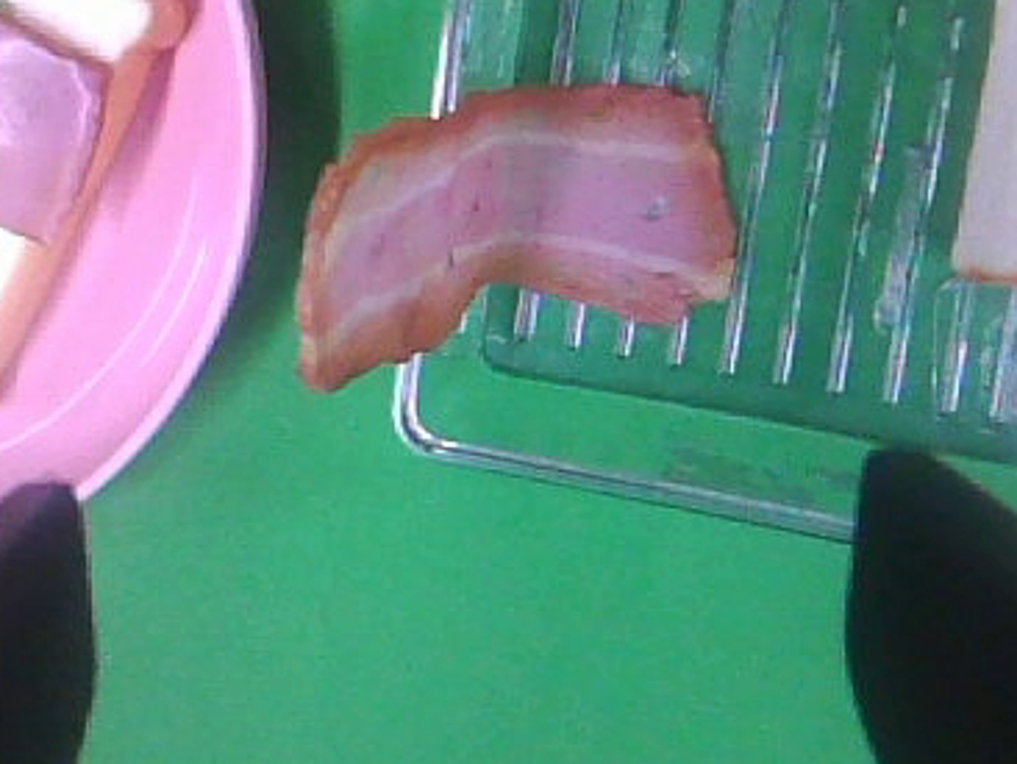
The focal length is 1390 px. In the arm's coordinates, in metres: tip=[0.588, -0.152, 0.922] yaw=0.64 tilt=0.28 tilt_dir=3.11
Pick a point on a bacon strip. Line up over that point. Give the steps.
Bacon strip: pixel (579, 193)
Where the gripper would land: (612, 204)
Offset right in the picture ~ -0.006 m
Offset up in the picture ~ 0.002 m
Picture right, in the arm's axes = (cos(yaw), sin(yaw)) = (cos(0.64), sin(0.64)) = (0.802, 0.597)
Picture up, in the arm's axes = (-sin(yaw), cos(yaw)) = (-0.597, 0.802)
Move = offset right * picture right + offset up * picture up = -0.006 * (0.802, 0.597) + 0.002 * (-0.597, 0.802) = (-0.006, -0.002) m
New position = tip + move = (0.588, -0.152) + (-0.006, -0.002) = (0.582, -0.154) m
Length of the move = sqrt((-0.006)**2 + (-0.002)**2) = 0.006 m
Lined up before the move (within 0.02 m)? 0.006 < 0.02, so yes
